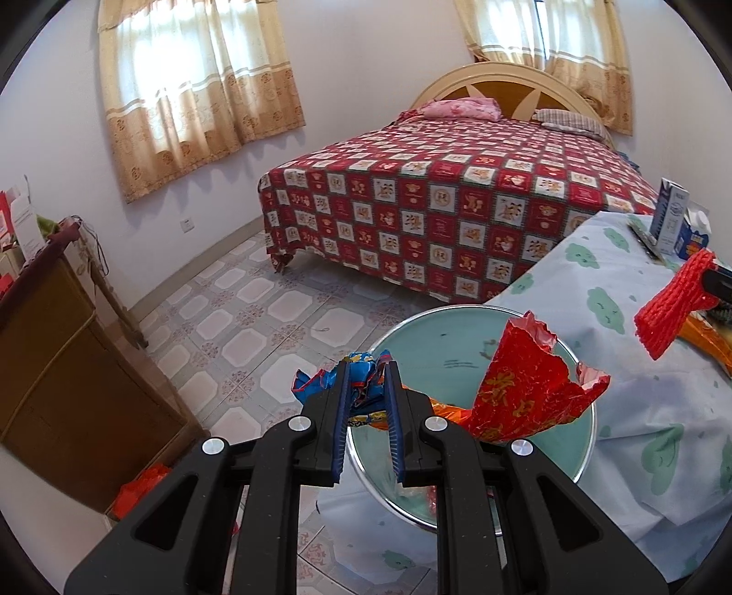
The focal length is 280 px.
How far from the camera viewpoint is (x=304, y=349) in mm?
1087

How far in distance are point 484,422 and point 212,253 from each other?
211.1 cm

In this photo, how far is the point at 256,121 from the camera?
1643 mm

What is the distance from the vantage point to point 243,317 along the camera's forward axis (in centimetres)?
129.7

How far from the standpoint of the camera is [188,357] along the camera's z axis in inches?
44.58

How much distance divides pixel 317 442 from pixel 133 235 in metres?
1.926

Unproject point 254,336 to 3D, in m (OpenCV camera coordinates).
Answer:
(-0.498, 0.157, 1.182)

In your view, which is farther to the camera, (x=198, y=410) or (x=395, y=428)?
(x=198, y=410)

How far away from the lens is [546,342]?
0.098 metres

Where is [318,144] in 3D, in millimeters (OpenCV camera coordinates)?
(-438, -1425, 2271)

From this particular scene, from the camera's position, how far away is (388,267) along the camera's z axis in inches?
41.11

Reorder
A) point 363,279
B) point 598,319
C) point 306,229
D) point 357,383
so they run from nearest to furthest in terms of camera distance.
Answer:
point 357,383, point 598,319, point 306,229, point 363,279

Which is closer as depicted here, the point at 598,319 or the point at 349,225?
the point at 598,319

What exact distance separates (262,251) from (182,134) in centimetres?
100.3

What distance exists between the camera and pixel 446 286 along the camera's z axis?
0.926 meters

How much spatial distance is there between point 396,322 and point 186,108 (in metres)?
1.796

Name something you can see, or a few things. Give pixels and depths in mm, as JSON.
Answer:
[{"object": "crumpled blue wrapper", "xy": [361, 380], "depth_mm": 113}, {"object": "torn red wrapper", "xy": [526, 393], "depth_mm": 95}, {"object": "round bin", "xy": [457, 329], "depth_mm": 300}]

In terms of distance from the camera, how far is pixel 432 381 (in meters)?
0.338
